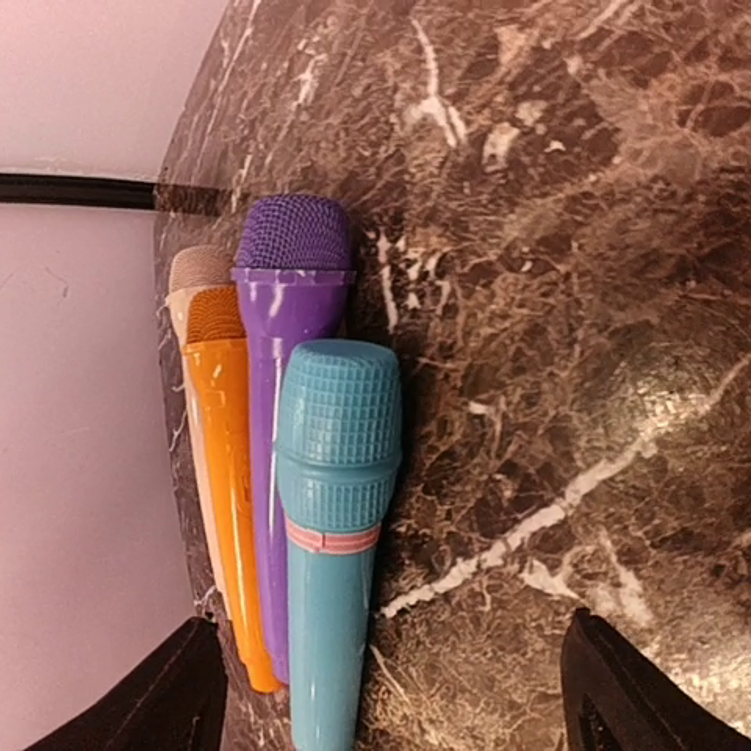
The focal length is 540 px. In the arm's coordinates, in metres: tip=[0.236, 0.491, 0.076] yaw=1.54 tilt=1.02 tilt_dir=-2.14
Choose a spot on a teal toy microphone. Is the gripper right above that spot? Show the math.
Teal toy microphone: at (332, 532)
Spot straight below the gripper: (587, 571)
Error right in the picture ≈ -0.081 m
Error up in the picture ≈ 0.000 m
Picture right, in the arm's axes = (cos(yaw), sin(yaw)) = (cos(1.54), sin(1.54)) = (0.031, 1.000)
Picture up, in the arm's axes = (-sin(yaw), cos(yaw)) = (-1.000, 0.031)
Move = error right × picture right + error up × picture up = -0.081 × (0.031, 1.000) + 0.000 × (-1.000, 0.031) = (-0.003, -0.081) m
New position = tip + move = (0.236, 0.491) + (-0.003, -0.081) = (0.233, 0.410) m
Length of the move = √((-0.003)² + (-0.081)²) = 0.081 m
Lined up (within 0.02 m)? 0.081 ≥ 0.02, so no
